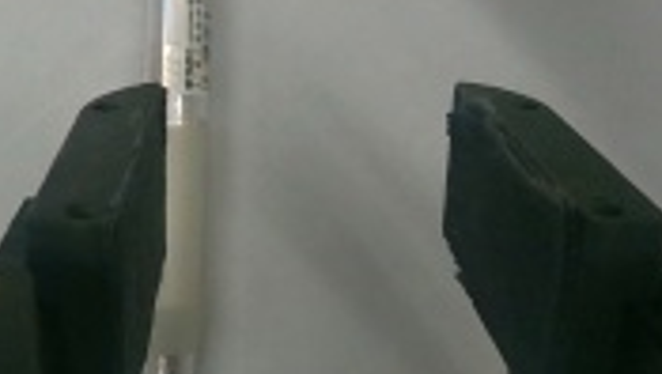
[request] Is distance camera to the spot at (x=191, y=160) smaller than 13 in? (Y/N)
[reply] Y
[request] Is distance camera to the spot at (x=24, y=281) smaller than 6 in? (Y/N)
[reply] Y
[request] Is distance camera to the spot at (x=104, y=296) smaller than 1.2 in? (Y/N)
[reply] N
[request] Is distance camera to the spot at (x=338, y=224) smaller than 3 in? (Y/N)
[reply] N
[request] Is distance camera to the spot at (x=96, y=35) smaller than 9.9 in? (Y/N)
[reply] Y
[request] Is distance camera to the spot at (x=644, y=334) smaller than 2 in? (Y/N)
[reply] N
